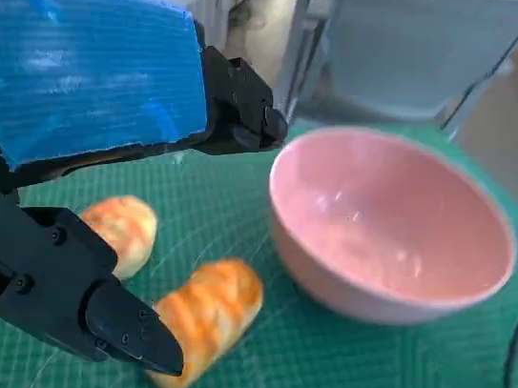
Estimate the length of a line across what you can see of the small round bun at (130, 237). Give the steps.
True span: about 6.7 cm
Endpoints: (108, 198), (145, 262)
Span in pixels = sqrt((145 - 108)^2 + (262 - 198)^2) = 74 px
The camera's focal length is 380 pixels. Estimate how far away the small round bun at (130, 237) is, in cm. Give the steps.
Depth = focal length * true span / span in pixels = 380 * 6.7 / 74 = 34.4 cm
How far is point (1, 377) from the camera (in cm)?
26.8
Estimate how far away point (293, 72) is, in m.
1.230
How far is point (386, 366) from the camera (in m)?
0.301
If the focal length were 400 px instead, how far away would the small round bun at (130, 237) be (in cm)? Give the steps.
Depth = focal length * true span / span in pixels = 400 * 6.7 / 74 = 36.2 cm
